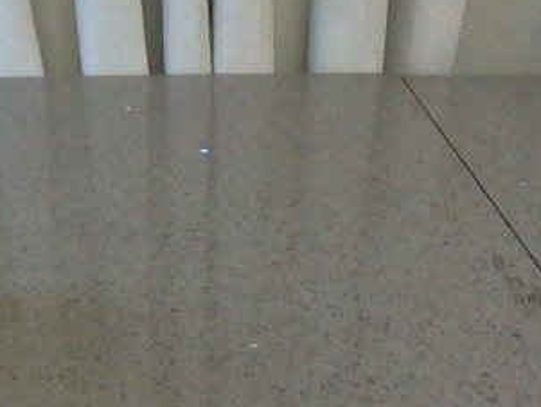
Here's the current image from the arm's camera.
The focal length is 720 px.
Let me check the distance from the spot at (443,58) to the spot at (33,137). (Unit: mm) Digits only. 421
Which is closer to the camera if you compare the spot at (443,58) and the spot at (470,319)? spot at (470,319)
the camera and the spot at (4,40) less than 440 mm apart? Nope.
